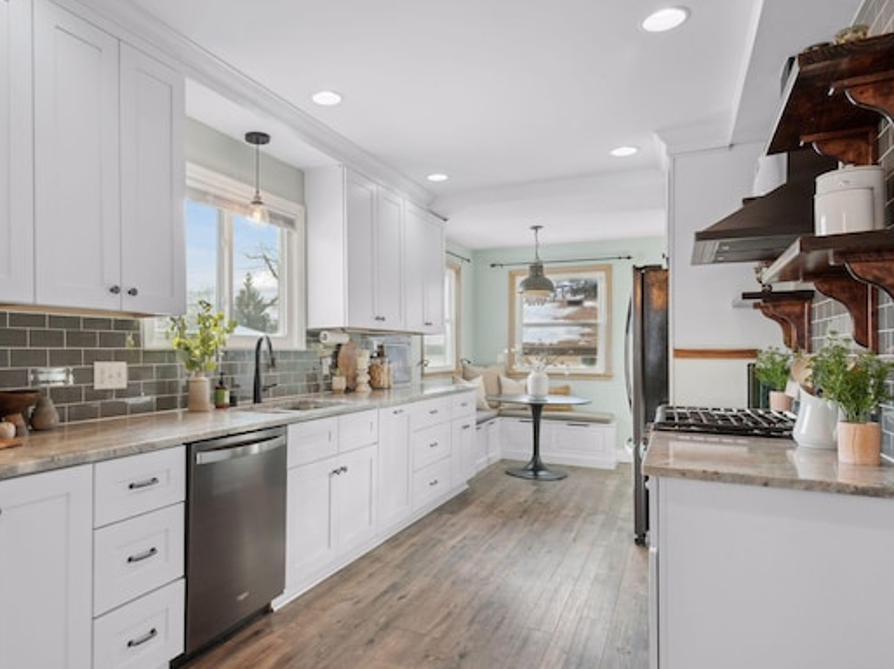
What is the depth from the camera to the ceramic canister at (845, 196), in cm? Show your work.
Edge pixels: (813, 200), (885, 200)
Real size across the line of sight ≈ 17.8 cm
Apparent size = 885 − 813 = 72 px
Focal length ≈ 600 px
Depth = focal length × real size / apparent size = 600 × 17.8 / 72 = 148.3 cm
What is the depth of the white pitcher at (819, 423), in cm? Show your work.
Edge pixels: (820, 396), (811, 449)
Real size across the line of sight ≈ 16.0 cm
Apparent size = √((820 − 811)² + (449 − 396)²) = 54 px
Depth = focal length × real size / apparent size = 600 × 16.0 / 54 = 177.8 cm
